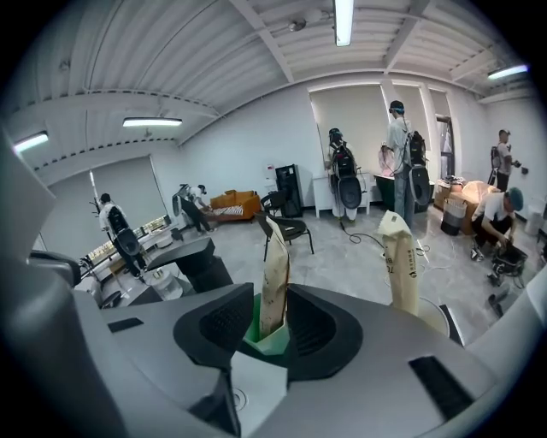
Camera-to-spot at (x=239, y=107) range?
The depth is 2.36 m.

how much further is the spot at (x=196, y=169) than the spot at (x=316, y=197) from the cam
The gap is 1.17 m.

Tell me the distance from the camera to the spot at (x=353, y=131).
Around 1.97 m.

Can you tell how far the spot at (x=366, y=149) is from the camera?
2.01 m or so.

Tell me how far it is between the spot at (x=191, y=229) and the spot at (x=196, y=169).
It's about 1.78 m.

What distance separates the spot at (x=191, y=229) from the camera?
Somewhere near 3.40 m.

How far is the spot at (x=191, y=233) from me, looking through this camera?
It's 3.13 m away.

